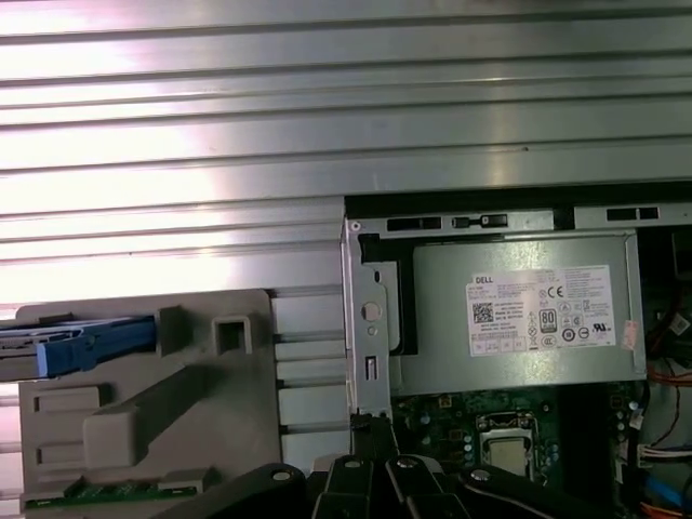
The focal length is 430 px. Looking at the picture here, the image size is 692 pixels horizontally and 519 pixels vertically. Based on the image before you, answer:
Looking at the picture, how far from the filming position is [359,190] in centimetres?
38.0

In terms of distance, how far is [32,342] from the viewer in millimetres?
219

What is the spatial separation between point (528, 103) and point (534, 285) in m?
0.239

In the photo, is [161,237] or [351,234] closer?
[351,234]

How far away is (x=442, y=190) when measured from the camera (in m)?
0.382

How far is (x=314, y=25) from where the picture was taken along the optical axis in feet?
1.255

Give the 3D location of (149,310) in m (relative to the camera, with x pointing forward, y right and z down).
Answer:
(0.367, -0.170, 0.040)

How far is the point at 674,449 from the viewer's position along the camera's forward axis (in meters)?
0.325

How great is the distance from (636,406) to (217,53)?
472 mm

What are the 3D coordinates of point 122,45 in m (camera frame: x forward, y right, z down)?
(0.379, -0.200, -0.196)

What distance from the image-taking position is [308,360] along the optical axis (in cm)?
37.3

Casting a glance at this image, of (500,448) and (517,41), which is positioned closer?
(500,448)

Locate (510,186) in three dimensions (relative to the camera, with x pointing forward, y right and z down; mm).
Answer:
(385, 148, -71)

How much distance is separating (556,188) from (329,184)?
0.684ft

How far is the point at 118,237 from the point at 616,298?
1.236 feet

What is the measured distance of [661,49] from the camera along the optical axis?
1.282 feet

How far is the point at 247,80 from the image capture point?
0.380 meters

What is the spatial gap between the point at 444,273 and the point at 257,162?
225 millimetres

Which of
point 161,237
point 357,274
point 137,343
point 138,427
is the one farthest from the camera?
point 161,237

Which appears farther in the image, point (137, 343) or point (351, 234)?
point (137, 343)

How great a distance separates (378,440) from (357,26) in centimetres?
36.8

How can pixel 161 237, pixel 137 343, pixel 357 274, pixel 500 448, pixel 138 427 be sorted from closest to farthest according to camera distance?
pixel 357 274 → pixel 138 427 → pixel 137 343 → pixel 500 448 → pixel 161 237

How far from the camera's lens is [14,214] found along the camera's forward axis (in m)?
0.373
